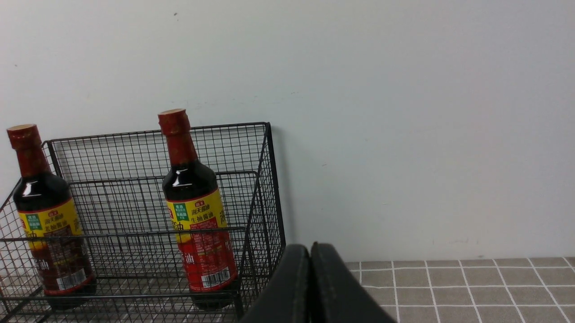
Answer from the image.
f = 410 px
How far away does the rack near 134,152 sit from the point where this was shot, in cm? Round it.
64 centimeters

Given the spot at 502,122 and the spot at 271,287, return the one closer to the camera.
The spot at 271,287

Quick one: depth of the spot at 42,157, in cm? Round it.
52 centimeters

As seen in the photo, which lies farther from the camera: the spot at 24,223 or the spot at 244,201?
The spot at 244,201

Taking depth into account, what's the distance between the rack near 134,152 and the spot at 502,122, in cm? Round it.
53 centimeters

